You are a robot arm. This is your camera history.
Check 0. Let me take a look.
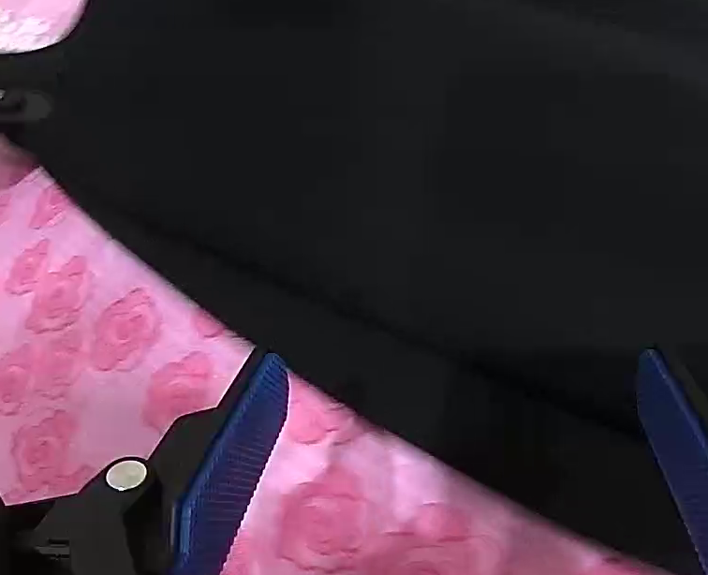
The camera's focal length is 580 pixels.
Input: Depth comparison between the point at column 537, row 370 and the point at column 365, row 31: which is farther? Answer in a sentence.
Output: Between the point at column 537, row 370 and the point at column 365, row 31, the greater distance from the camera belongs to the point at column 365, row 31.
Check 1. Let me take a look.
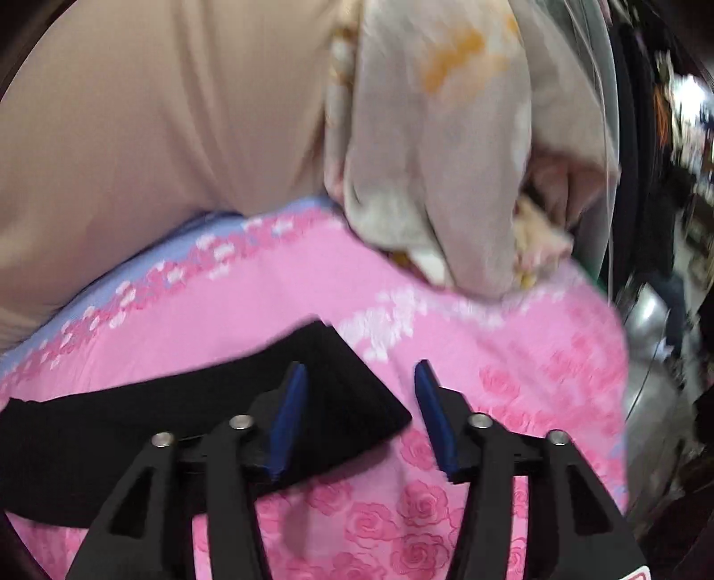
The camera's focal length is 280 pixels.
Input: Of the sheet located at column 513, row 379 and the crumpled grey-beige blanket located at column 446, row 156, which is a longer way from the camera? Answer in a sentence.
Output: Comparing how far the sheet located at column 513, row 379 and the crumpled grey-beige blanket located at column 446, row 156 are from the camera, the farther is the crumpled grey-beige blanket.
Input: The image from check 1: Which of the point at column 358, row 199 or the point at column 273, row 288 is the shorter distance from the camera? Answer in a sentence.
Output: Out of the point at column 358, row 199 and the point at column 273, row 288, closest to the camera is the point at column 273, row 288.
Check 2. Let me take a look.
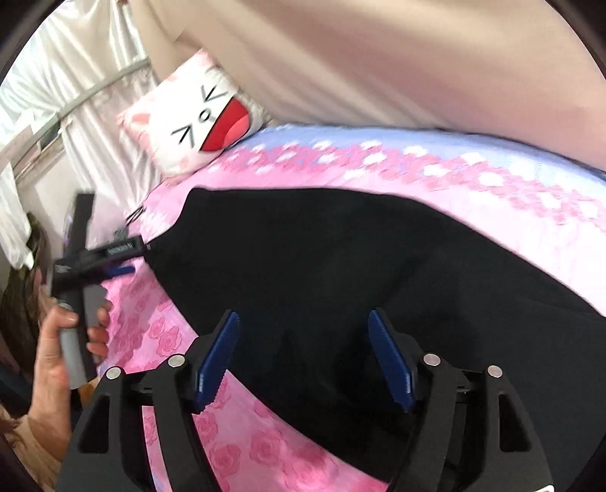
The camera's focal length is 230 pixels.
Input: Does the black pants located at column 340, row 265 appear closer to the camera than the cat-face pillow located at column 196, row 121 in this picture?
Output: yes
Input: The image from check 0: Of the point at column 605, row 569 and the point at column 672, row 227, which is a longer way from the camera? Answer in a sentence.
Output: Of the point at column 605, row 569 and the point at column 672, row 227, the one farther from the camera is the point at column 672, row 227.
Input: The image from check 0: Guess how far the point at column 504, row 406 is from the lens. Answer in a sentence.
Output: The camera sees the point at column 504, row 406 at a depth of 15.3 cm.
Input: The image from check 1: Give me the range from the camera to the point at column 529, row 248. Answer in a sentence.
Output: The camera is separated from the point at column 529, row 248 by 31.7 cm.
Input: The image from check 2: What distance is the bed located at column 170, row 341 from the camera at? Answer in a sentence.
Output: The distance from the camera to the bed located at column 170, row 341 comes out to 20.9 cm.
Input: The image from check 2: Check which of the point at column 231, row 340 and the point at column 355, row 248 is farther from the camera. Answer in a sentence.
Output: Comparing the point at column 231, row 340 with the point at column 355, row 248, the object at greater depth is the point at column 355, row 248.
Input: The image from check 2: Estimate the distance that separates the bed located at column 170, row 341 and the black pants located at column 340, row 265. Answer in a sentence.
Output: The segment joining the bed located at column 170, row 341 and the black pants located at column 340, row 265 has a length of 19.3 cm.
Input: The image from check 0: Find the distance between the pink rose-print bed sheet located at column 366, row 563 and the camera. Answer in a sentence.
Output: The camera is separated from the pink rose-print bed sheet located at column 366, row 563 by 14.7 cm.
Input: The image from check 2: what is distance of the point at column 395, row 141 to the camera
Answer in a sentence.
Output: The distance between the lens and the point at column 395, row 141 is 37.9 cm.
